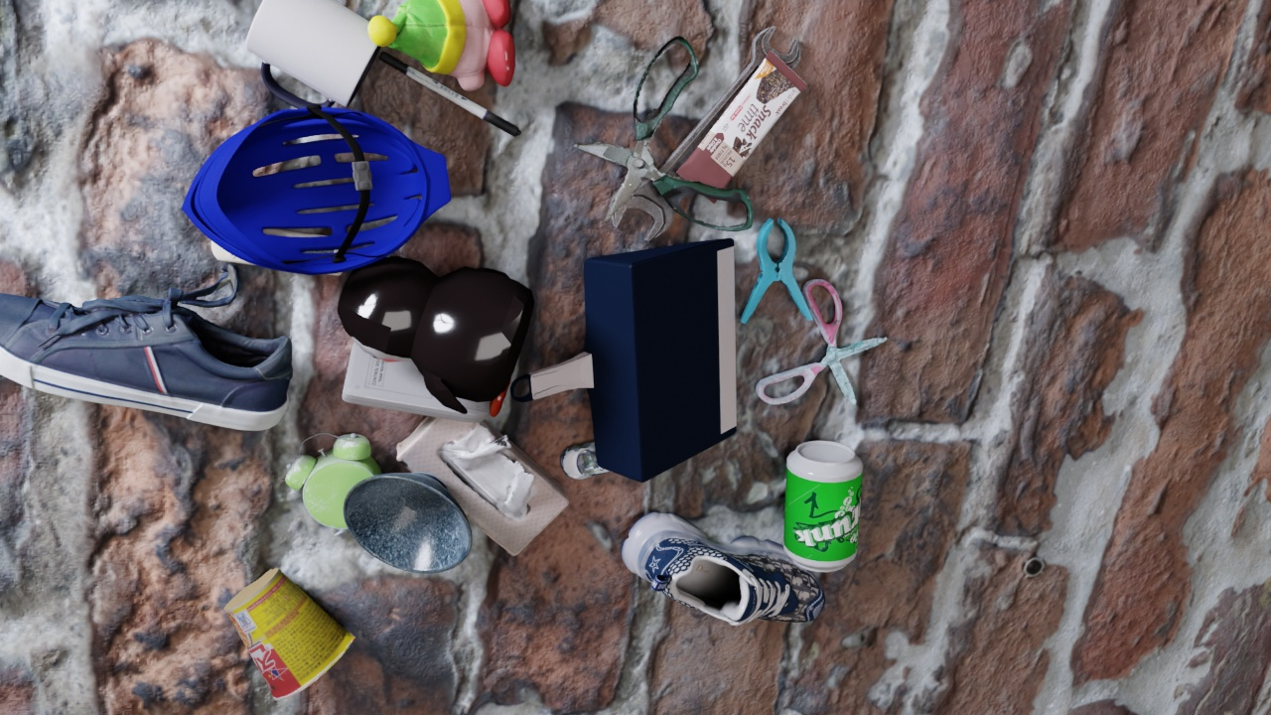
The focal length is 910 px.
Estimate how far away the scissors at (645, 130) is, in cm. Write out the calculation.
Opposite edges: (670, 39), (742, 231)
Physical span across the line of sight ≈ 21.2 cm
Span in pixels = √((742 − 670)² + (231 − 39)²) = 205 px
Distance = focal length × physical span / span in pixels = 910 × 21.2 / 205 = 94.1 cm
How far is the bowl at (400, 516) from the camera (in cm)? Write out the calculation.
Opposite edges: (345, 523), (469, 523)
Physical span across the line of sight ≈ 13.0 cm
Span in pixels = 469 − 345 = 124 px
Distance = focal length × physical span / span in pixels = 910 × 13.0 / 124 = 95.4 cm
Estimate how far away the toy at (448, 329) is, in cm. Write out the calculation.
Opposite edges: (337, 308), (534, 308)
Physical span across the line of sight ≈ 19.3 cm
Span in pixels = 534 − 337 = 197 px
Distance = focal length × physical span / span in pixels = 910 × 19.3 / 197 = 89.2 cm
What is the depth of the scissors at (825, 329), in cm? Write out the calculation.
Opposite edges: (829, 282), (770, 404)
Physical span across the line of sight ≈ 16.0 cm
Span in pixels = √((829 − 770)² + (404 − 282)²) = 136 px
Distance = focal length × physical span / span in pixels = 910 × 16.0 / 136 = 107.1 cm
